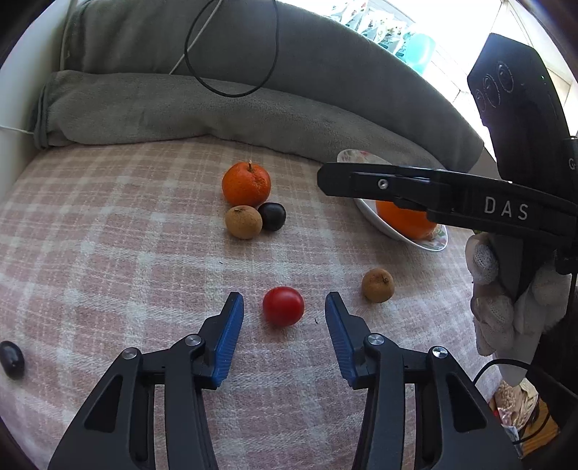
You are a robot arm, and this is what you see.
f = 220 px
**How far is the red cherry tomato at 283,306 from where the picture was taken? Measure in cm.**
It's about 12.5 cm away.

**How far is the rolled grey blanket at 224,105 from where the picture was taken? Measure in cm.**
It's about 20.5 cm away.

**How far is pixel 294,271 from where the picture was taken? Measure in cm.**
It's about 16.6 cm away.

**How far is pixel 152,107 from where the picture was taken? Measure in cm.**
It's about 18.3 cm away.

